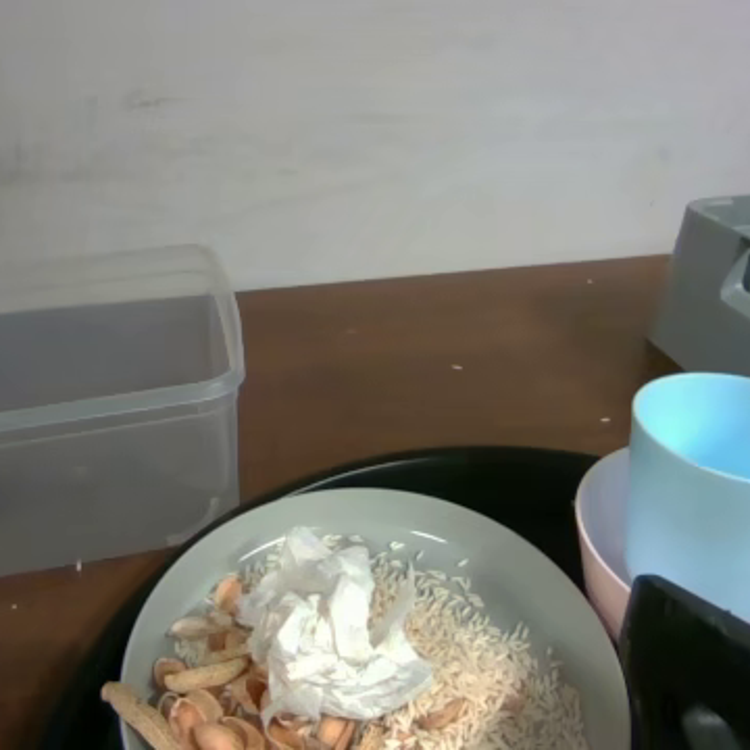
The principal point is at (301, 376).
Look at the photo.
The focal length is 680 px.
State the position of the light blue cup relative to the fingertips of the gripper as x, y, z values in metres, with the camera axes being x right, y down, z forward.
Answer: (0.186, -0.001, 0.180)
